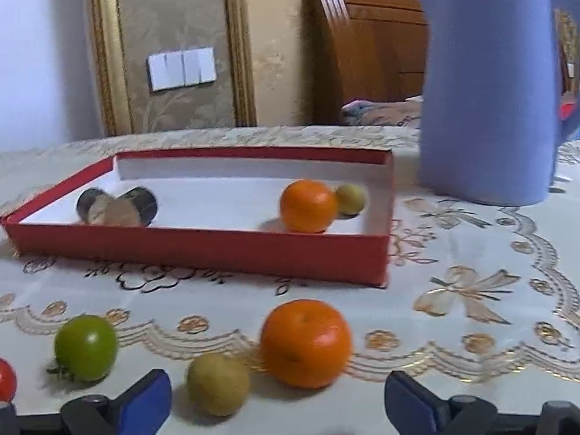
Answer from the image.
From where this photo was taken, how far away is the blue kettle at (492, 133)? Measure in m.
0.360 m
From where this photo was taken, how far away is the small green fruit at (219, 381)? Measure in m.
0.183 m
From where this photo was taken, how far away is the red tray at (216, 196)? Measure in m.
0.426 m
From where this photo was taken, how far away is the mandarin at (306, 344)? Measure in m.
0.193 m
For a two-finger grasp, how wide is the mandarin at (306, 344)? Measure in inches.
1.7 in
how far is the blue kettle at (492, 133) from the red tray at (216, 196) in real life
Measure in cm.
27.5 cm
